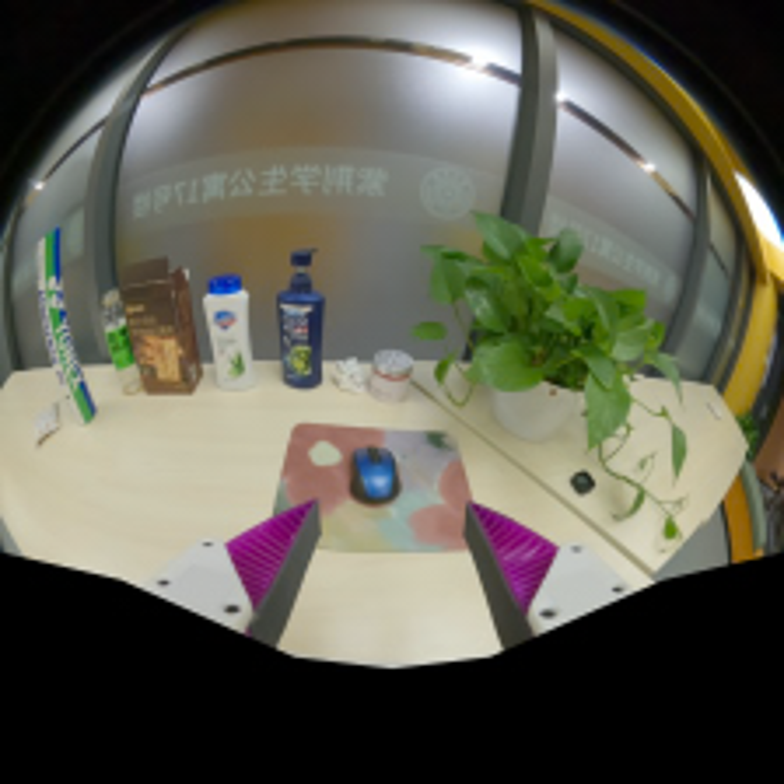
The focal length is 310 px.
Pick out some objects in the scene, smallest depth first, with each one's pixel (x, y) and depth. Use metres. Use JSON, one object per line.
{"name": "brown box", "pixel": [155, 299], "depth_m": 0.357}
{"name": "floral mouse pad", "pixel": [428, 516], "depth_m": 0.360}
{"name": "blue computer mouse", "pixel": [372, 470], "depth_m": 0.365}
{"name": "small black object", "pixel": [582, 481], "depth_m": 0.410}
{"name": "white bottle with blue cap", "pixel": [225, 309], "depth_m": 0.416}
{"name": "green potted plant", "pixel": [526, 320], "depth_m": 0.416}
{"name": "dark blue pump bottle", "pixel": [299, 309], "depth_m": 0.445}
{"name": "small round jar", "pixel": [390, 369], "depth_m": 0.502}
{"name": "crumpled white tissue", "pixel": [348, 376], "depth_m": 0.543}

